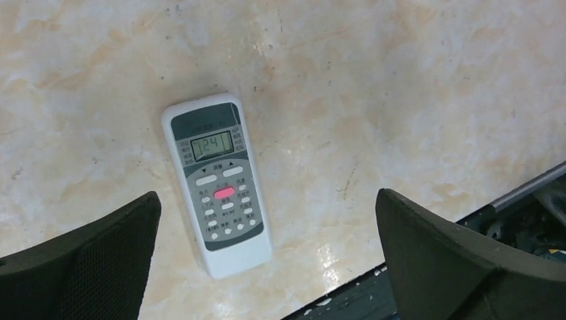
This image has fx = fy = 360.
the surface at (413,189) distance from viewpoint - 13.4 in
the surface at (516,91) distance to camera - 14.1 in
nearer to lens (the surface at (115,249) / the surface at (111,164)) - The surface at (115,249)
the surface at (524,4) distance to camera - 13.1 in
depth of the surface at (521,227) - 15.5 in
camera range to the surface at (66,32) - 8.1 in
